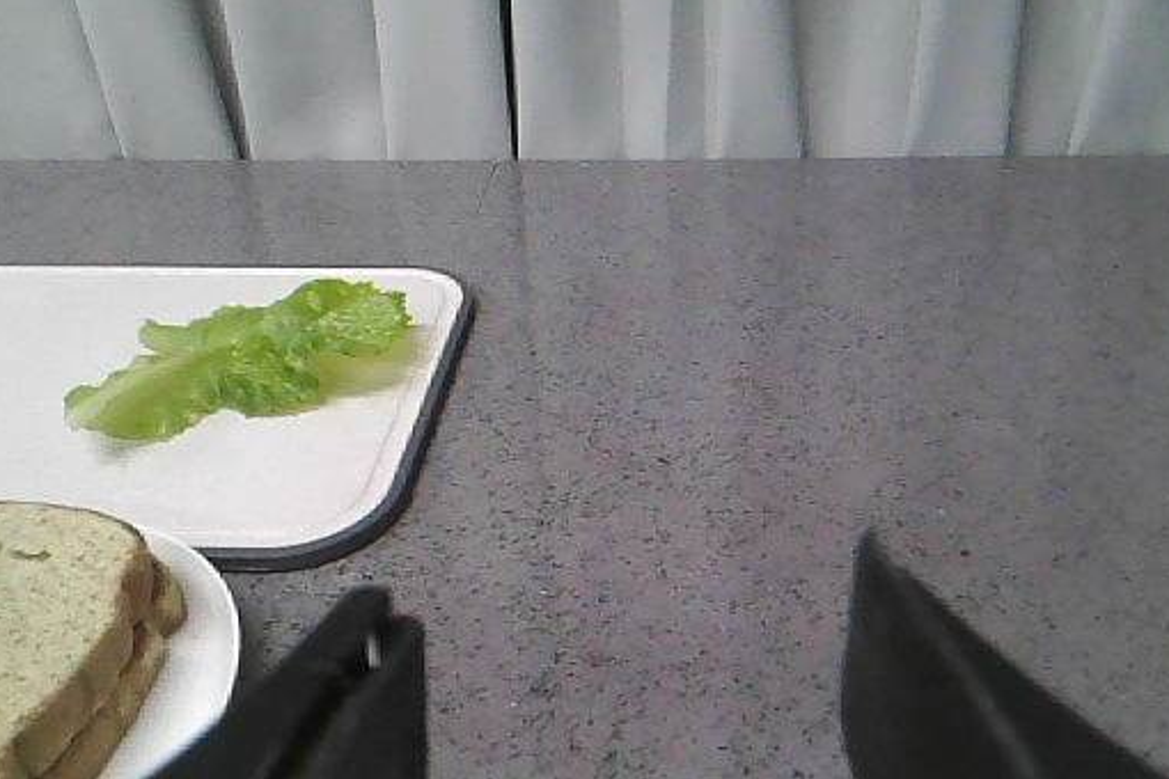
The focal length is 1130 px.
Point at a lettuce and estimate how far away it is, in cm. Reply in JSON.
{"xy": [248, 360], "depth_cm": 51.9}
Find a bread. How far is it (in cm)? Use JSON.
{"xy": [28, 617], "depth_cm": 34.8}
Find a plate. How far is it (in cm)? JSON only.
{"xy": [186, 699], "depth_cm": 36.1}
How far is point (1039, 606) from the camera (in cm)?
39.8
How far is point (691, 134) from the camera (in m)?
0.790
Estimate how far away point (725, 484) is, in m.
0.464
